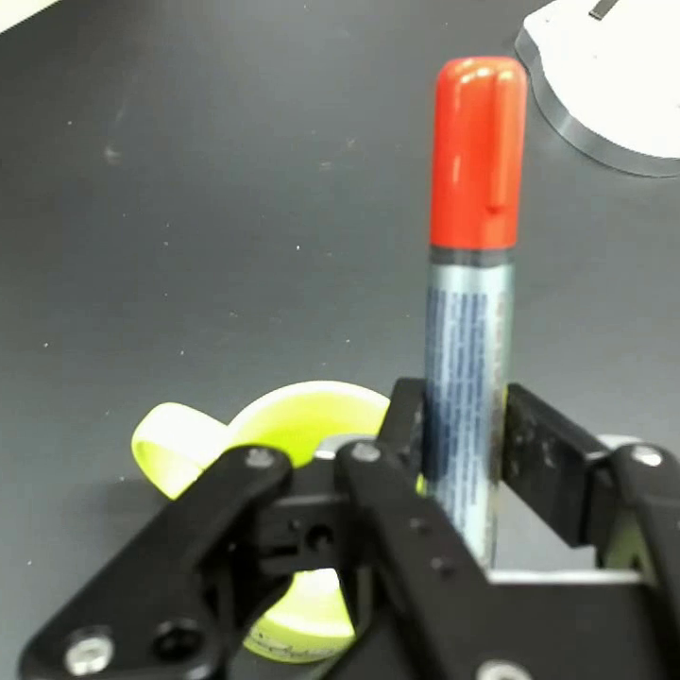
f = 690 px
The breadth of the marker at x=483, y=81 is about 2 cm.
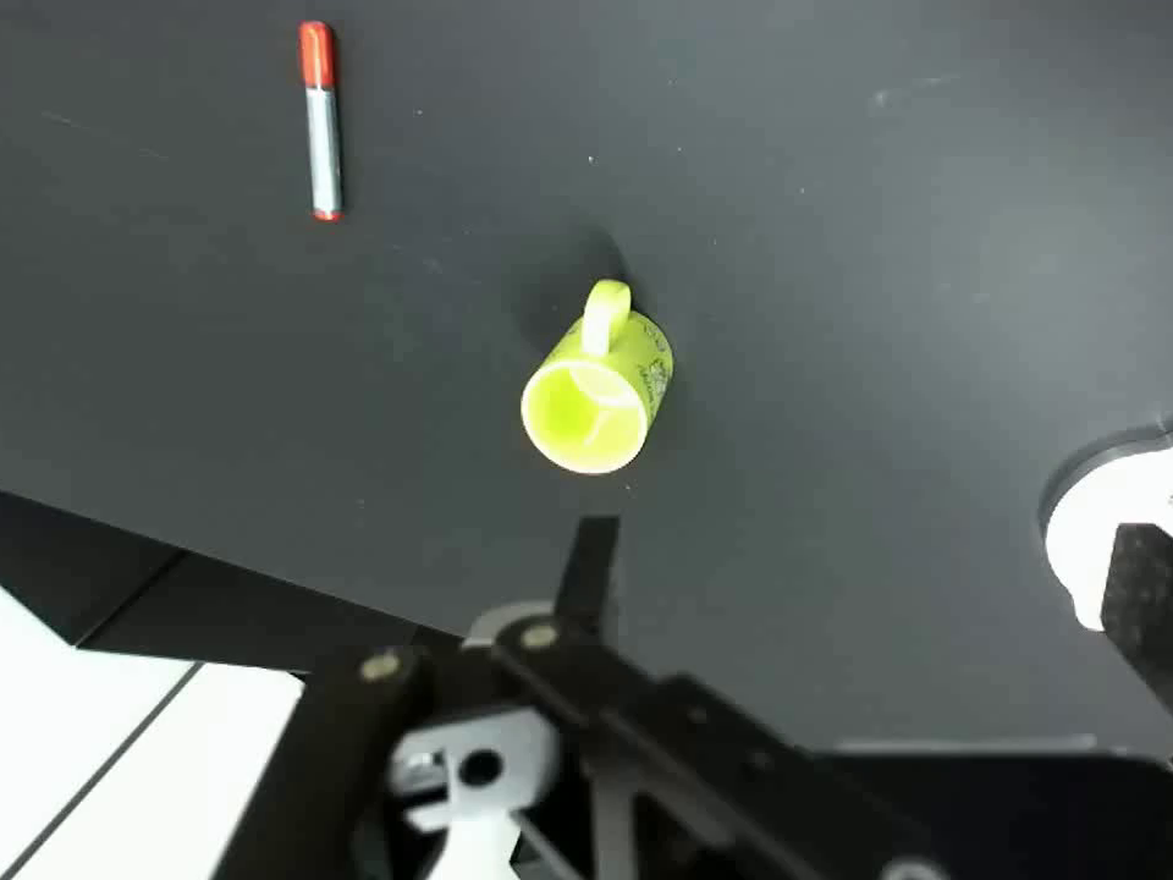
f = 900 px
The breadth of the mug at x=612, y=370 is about 8 cm.
